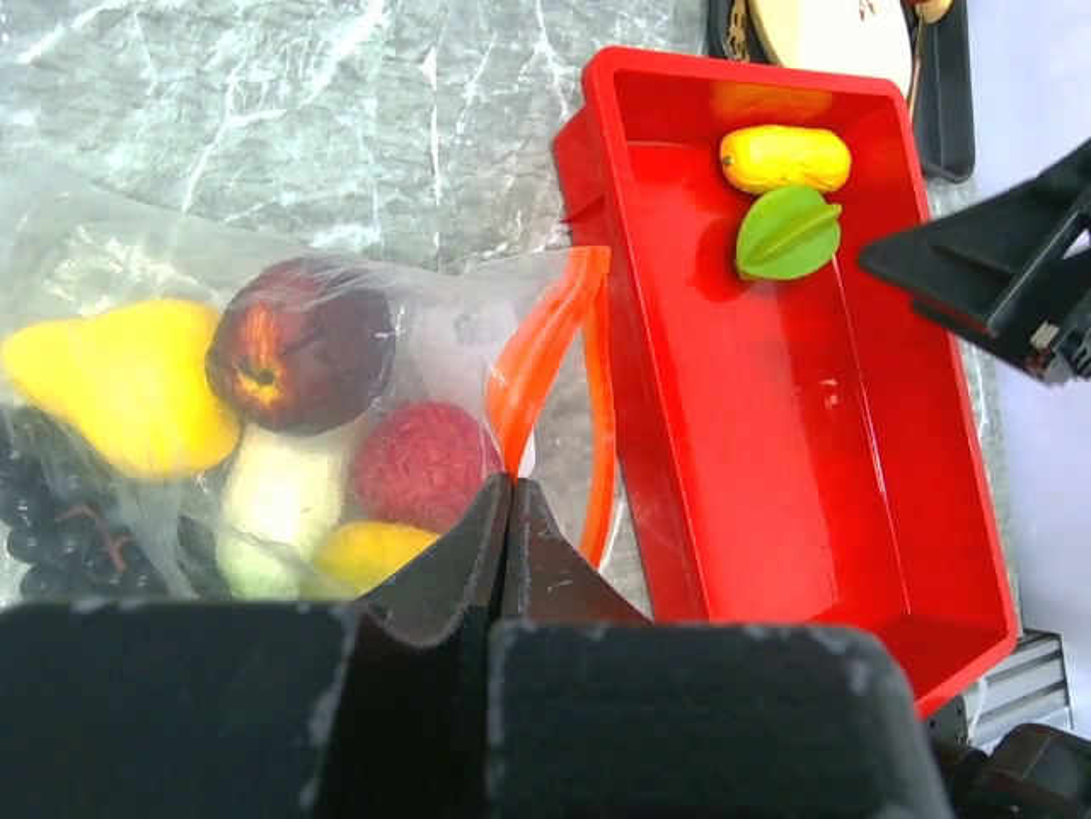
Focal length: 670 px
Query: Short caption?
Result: Gripper at a bag of fruit
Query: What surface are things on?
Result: A grey-green marble-patterned surface
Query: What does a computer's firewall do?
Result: It filters network traffic to block unwanted connections.
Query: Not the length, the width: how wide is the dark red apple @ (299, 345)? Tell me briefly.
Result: Close to 7.3 centimetres.
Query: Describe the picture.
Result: A dark gripper is at the orange-edged opening of a clear plastic bag of fruit, next to a red bin holding a yellow item and a green one.
